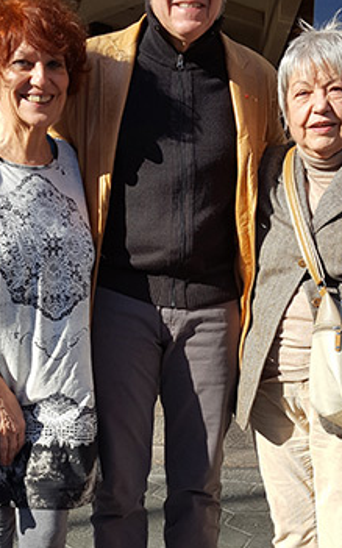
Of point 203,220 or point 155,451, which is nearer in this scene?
point 203,220

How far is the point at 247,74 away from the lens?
8.50 feet

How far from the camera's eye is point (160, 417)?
472 centimetres

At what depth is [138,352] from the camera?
2.47 m

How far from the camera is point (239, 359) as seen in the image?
256 centimetres

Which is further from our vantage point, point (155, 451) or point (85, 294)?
point (155, 451)

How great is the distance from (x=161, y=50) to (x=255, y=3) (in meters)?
7.37

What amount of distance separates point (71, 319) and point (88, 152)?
566 mm

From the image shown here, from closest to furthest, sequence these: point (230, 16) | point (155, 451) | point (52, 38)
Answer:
point (52, 38) < point (155, 451) < point (230, 16)

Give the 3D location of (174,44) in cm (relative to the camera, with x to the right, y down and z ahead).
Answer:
(1, -69, 252)

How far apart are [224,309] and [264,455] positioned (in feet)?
1.59

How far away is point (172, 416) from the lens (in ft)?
8.43

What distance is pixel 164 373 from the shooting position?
2.56 metres

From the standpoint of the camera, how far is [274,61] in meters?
8.92

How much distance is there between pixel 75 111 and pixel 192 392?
938 mm

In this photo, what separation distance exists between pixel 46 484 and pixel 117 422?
14.0 inches

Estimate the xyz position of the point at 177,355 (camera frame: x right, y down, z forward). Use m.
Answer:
(0.02, 0.25, 2.51)

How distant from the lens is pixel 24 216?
7.09 feet

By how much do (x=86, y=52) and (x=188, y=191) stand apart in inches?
20.1

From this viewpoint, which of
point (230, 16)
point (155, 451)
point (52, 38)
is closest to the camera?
point (52, 38)

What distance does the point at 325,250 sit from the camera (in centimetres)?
229

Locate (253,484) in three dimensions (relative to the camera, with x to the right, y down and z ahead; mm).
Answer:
(485, 1235, 4703)

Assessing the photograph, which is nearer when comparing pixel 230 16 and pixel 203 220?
pixel 203 220
